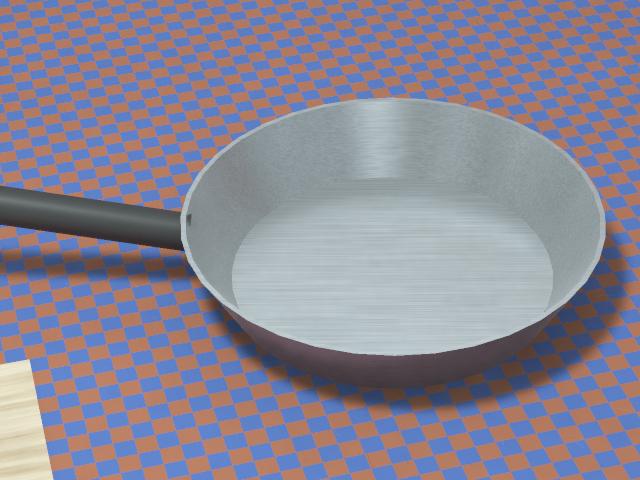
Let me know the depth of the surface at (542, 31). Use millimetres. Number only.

1286

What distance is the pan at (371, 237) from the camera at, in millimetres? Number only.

1100

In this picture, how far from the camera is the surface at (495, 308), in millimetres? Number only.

1046

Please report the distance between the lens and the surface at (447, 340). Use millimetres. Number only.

1025

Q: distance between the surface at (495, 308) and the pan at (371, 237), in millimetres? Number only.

96

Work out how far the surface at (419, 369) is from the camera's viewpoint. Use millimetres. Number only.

976

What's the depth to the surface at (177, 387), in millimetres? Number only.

1005

